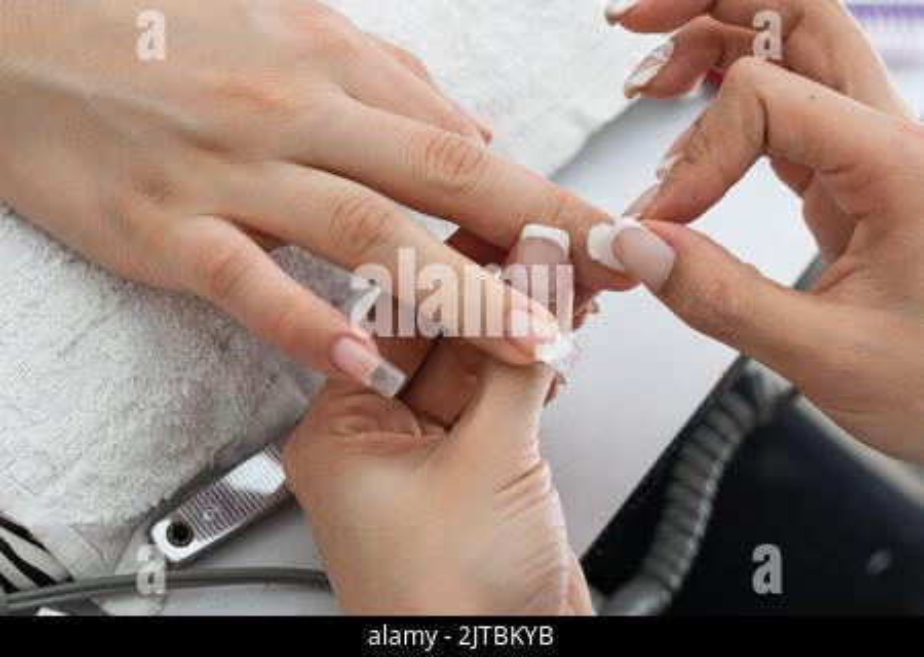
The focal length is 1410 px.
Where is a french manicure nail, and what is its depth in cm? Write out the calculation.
Location: (366, 366)
Edge pixels: (335, 343), (399, 389)
Span in pixels = sqrt((399 - 335)**2 + (389 - 343)**2) = 79 px
Physical span ~ 1.8 cm
Distance = focal length * physical span / span in pixels = 1410 * 1.8 / 79 = 32.1 cm
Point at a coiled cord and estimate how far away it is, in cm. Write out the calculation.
Location: (697, 493)
Edge pixels: (631, 614), (762, 370)
Span in pixels = sqrt((762 - 631)**2 + (614 - 370)**2) = 277 px
Physical span ~ 9.5 cm
Distance = focal length * physical span / span in pixels = 1410 * 9.5 / 277 = 48.4 cm
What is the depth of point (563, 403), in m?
0.39
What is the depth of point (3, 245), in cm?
36.0
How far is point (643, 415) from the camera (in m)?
0.39
